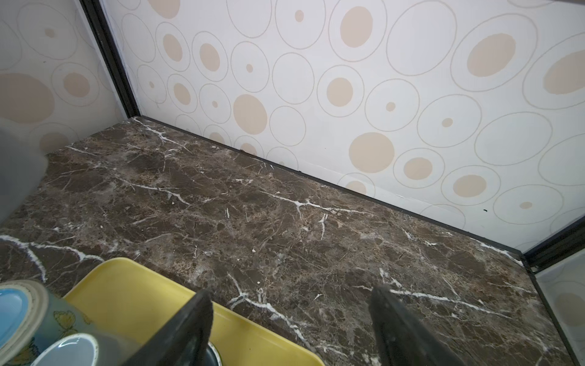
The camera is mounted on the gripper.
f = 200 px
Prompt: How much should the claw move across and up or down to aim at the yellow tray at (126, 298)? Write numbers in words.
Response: left twenty-four centimetres, down nineteen centimetres

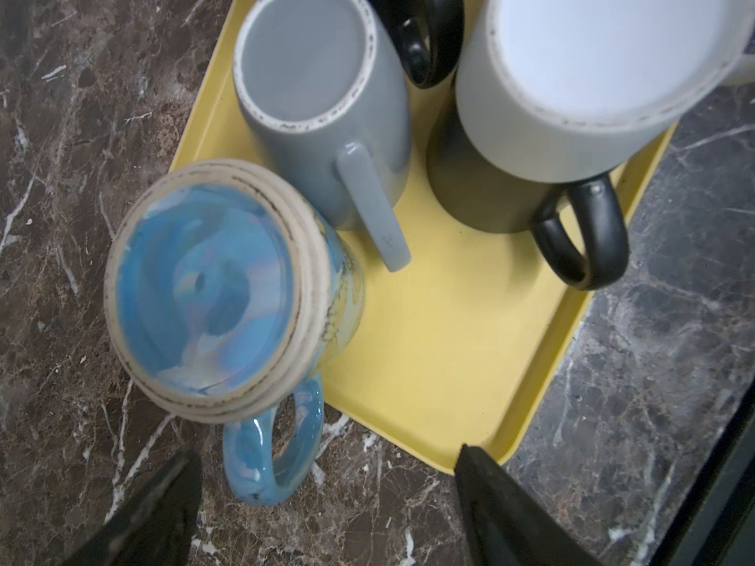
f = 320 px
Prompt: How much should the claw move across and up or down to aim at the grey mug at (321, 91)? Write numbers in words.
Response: left zero centimetres, up nine centimetres

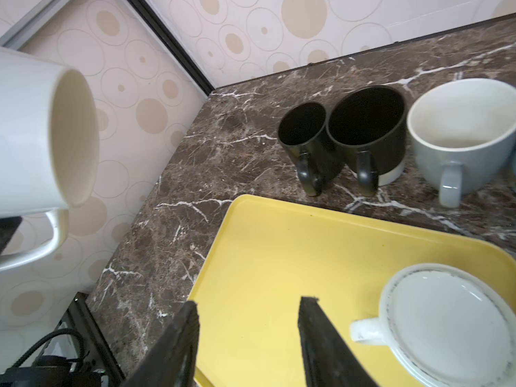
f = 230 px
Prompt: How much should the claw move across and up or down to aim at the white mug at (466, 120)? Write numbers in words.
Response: right twenty-three centimetres, up three centimetres

